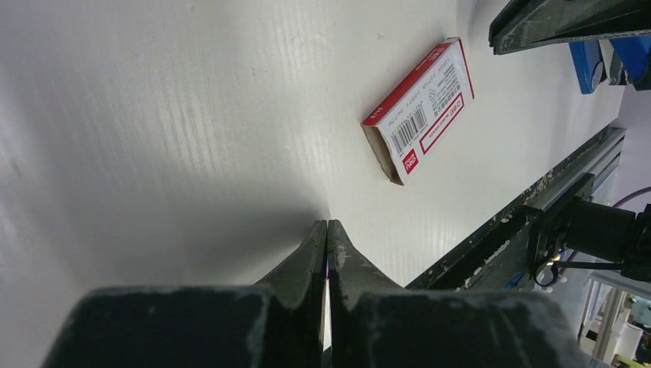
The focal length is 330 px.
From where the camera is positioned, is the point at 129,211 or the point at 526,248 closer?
the point at 129,211

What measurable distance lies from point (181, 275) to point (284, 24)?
0.314 ft

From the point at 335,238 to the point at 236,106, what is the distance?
57 millimetres

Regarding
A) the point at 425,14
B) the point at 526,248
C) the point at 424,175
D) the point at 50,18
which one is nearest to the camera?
the point at 50,18

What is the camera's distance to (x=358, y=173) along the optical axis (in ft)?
0.529

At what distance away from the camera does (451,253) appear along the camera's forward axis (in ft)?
0.898

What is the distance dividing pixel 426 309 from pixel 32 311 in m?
0.110

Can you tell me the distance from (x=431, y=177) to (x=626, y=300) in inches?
53.26

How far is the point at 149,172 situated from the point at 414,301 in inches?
3.70

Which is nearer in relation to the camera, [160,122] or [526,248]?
[160,122]

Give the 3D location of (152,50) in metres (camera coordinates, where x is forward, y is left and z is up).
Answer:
(0.093, 0.051, 0.038)

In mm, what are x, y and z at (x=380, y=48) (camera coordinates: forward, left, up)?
(151, -23, 62)

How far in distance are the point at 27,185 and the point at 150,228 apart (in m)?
0.032

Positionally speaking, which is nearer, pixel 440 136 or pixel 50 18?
pixel 50 18

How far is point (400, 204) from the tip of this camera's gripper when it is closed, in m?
0.059

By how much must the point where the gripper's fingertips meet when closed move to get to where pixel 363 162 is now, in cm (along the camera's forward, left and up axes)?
(1.2, -1.8, 2.9)

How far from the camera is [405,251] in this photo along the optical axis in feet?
0.678

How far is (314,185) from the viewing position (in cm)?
14.5

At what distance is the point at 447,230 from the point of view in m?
0.236

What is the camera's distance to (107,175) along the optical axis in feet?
0.307

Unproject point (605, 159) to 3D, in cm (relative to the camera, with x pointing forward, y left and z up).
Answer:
(52.7, -44.1, 4.2)

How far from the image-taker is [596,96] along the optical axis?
0.412 meters

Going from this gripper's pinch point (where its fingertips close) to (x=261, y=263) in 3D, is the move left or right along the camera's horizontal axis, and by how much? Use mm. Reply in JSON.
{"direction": "left", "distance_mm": 26}

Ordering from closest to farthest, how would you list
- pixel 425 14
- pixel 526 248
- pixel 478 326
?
pixel 478 326 → pixel 425 14 → pixel 526 248

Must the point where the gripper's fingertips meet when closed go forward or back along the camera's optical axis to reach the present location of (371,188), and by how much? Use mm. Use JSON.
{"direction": "forward", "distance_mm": 21}

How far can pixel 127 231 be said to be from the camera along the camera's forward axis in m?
0.100

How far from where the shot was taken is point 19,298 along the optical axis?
87mm
